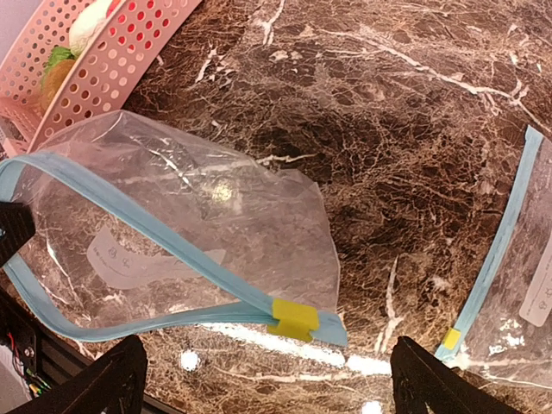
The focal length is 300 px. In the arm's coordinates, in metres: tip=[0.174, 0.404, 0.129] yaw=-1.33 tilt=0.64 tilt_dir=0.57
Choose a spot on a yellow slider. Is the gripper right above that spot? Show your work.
Yellow slider: pixel (296, 318)
Spot straight below the gripper: (305, 305)
Error right in the picture: about 0.010 m (measured in the arm's xy plane; from this camera angle, the point appears left of the landing spot)
Error up in the picture: about 0.015 m (measured in the arm's xy plane; from this camera angle, the point appears below the landing spot)
Picture right, in the arm's axes = (cos(yaw), sin(yaw)) = (cos(-1.33), sin(-1.33)) = (0.238, -0.971)
Picture up, in the arm's axes = (-sin(yaw), cos(yaw)) = (0.971, 0.238)
Move = error right * picture right + error up * picture up = 0.010 * (0.238, -0.971) + 0.015 * (0.971, 0.238) = (0.017, -0.006) m
New position = tip + move = (0.174, 0.404) + (0.017, -0.006) = (0.191, 0.398) m
Distance to move = sqrt(0.017^2 + (-0.006)^2) = 0.018 m
Lined up (within 0.02 m)? 0.018 < 0.02, so yes
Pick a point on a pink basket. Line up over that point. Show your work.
Pink basket: pixel (128, 52)
Spot straight below the gripper: (305, 305)
Error right in the picture: about -0.153 m
Error up in the picture: about 0.219 m
Picture right, in the arm's axes = (cos(yaw), sin(yaw)) = (cos(-1.33), sin(-1.33)) = (0.238, -0.971)
Picture up, in the arm's axes = (-sin(yaw), cos(yaw)) = (0.971, 0.238)
Move = error right * picture right + error up * picture up = -0.153 * (0.238, -0.971) + 0.219 * (0.971, 0.238) = (0.176, 0.201) m
New position = tip + move = (0.174, 0.404) + (0.176, 0.201) = (0.350, 0.605) m
Distance to move = sqrt(0.176^2 + 0.201^2) = 0.267 m
Lined up before moving (within 0.02 m)? 0.267 >= 0.02, so no
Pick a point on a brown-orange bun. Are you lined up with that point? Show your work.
Brown-orange bun: pixel (53, 79)
Spot straight below the gripper: (305, 305)
Error right in the picture: about -0.252 m
Error up in the picture: about 0.210 m
Picture right, in the arm's axes = (cos(yaw), sin(yaw)) = (cos(-1.33), sin(-1.33)) = (0.238, -0.971)
Picture up, in the arm's axes = (-sin(yaw), cos(yaw)) = (0.971, 0.238)
Move = error right * picture right + error up * picture up = -0.252 * (0.238, -0.971) + 0.210 * (0.971, 0.238) = (0.144, 0.295) m
New position = tip + move = (0.174, 0.404) + (0.144, 0.295) = (0.318, 0.699) m
Distance to move = sqrt(0.144^2 + 0.295^2) = 0.328 m
Lined up (within 0.02 m)? 0.328 >= 0.02, so no
